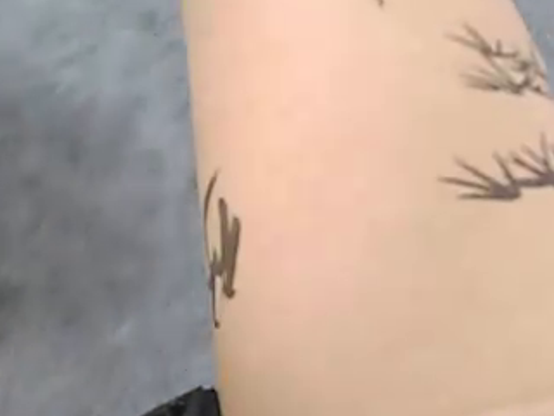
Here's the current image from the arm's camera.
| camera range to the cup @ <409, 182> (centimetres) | 11 |
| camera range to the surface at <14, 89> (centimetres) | 24 |
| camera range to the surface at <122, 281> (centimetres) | 25 |
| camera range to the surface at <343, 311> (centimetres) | 11 |
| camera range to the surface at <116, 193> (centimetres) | 25 |
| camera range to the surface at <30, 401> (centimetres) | 25 |
